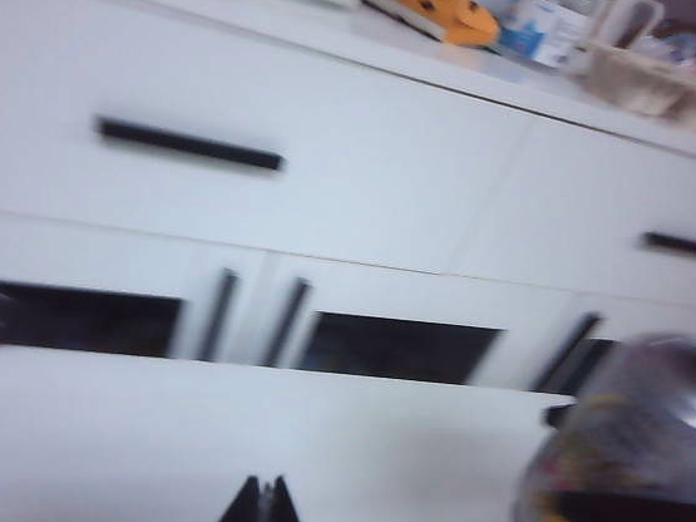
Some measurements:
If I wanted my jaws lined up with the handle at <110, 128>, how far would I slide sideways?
Left 15.4 centimeters.

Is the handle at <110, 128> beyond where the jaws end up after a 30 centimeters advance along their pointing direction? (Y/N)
Y.

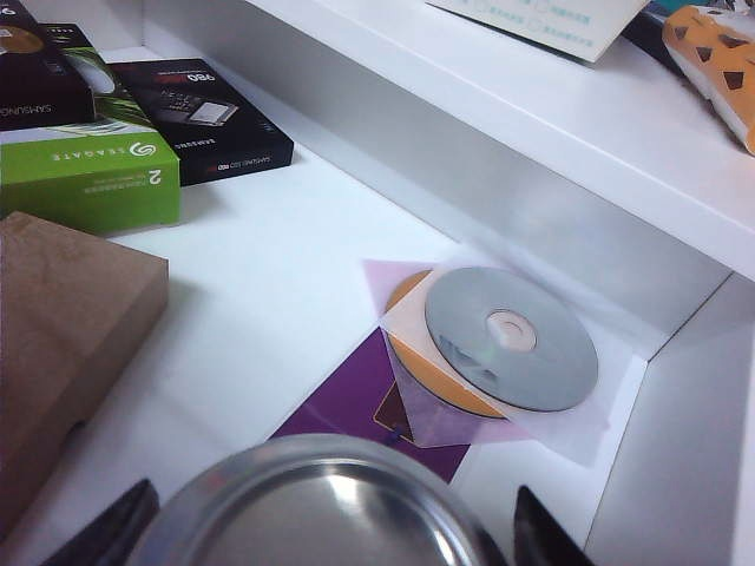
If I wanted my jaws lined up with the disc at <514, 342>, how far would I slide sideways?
Right 8.9 centimeters.

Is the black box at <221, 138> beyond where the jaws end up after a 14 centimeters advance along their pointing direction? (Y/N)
Y.

